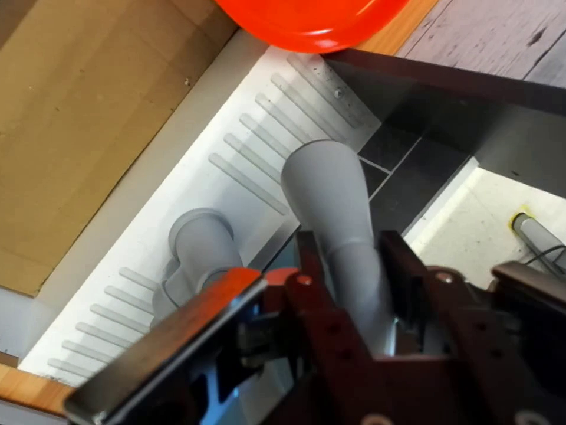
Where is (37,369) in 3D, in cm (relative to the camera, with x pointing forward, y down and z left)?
(33.4, 12.2, 19.1)

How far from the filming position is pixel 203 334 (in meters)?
0.100

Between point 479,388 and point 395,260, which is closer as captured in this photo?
point 479,388

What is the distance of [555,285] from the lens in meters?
0.121

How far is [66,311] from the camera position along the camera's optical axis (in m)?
0.325

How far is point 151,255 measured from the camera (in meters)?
0.331

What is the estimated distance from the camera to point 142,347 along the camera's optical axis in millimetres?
97

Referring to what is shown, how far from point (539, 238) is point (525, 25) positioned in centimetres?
150.8

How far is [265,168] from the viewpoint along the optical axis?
1.112ft

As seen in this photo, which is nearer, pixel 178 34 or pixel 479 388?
pixel 479 388

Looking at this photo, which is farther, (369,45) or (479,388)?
(369,45)

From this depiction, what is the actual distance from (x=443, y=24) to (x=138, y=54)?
0.244m

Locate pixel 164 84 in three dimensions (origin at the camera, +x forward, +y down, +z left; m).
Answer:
(0.384, -0.114, 0.106)

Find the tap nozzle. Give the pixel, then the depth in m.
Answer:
(331,195), 0.175 m

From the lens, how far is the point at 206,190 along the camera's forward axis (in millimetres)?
328

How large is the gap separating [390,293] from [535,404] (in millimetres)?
79

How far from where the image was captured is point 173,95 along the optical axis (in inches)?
15.46

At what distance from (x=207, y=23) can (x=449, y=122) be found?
0.769 feet
